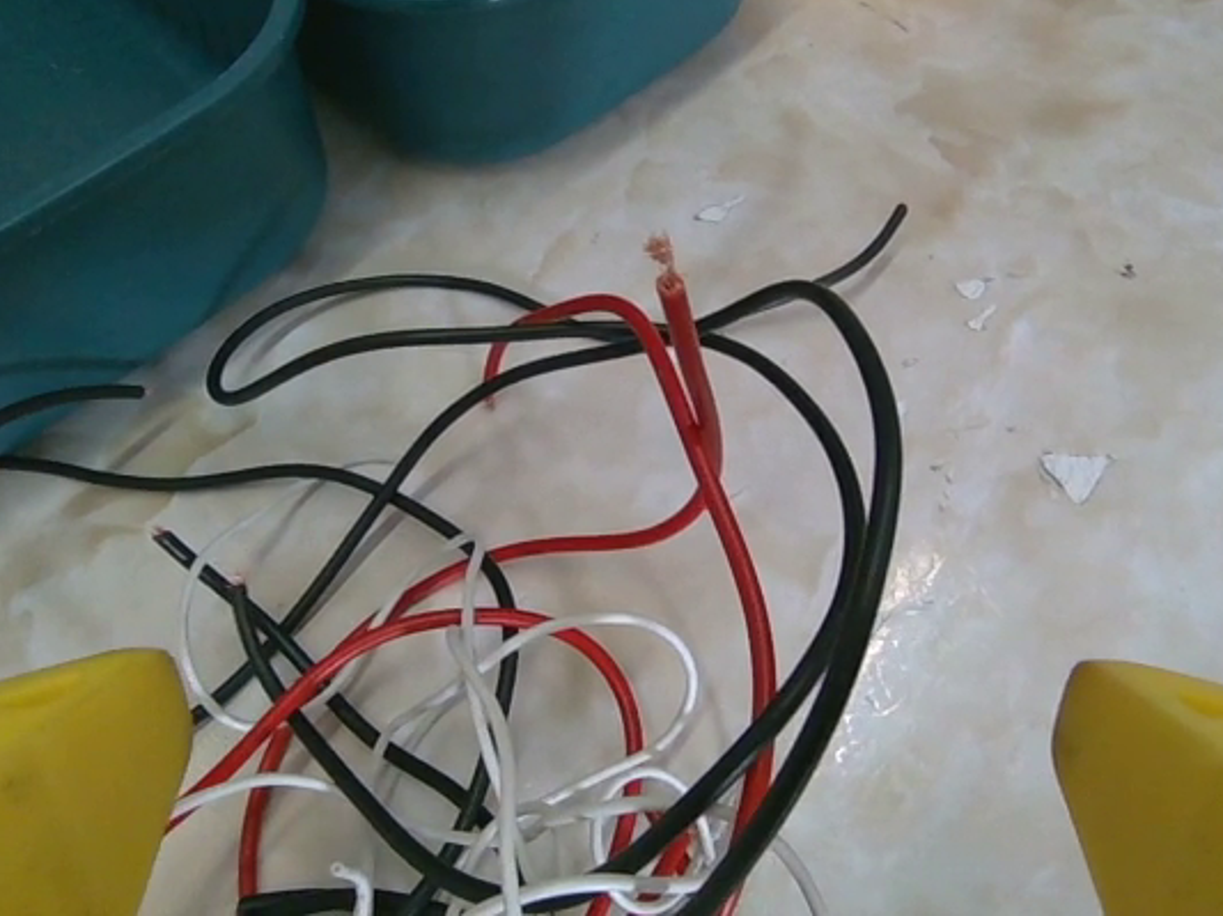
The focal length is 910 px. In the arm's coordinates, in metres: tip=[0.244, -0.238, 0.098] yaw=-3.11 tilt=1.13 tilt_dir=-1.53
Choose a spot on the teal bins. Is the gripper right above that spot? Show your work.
Teal bins: at (469, 67)
Going straight down, the gripper lands at: (623, 860)
Error right in the picture ~ -0.039 m
Error up in the picture ~ 0.172 m
Picture right, in the arm's axes = (cos(yaw), sin(yaw)) = (cos(-3.11), sin(-3.11)) = (-1.000, -0.032)
Picture up, in the arm's axes = (-sin(yaw), cos(yaw)) = (0.032, -1.000)
Move = error right * picture right + error up * picture up = -0.039 * (-1.000, -0.032) + 0.172 * (0.032, -1.000) = (0.045, -0.171) m
New position = tip + move = (0.244, -0.238) + (0.045, -0.171) = (0.289, -0.409) m
Length of the move = sqrt(0.045**2 + (-0.171)**2) = 0.177 m
Lined up (within 0.02 m)? 0.177 >= 0.02, so no
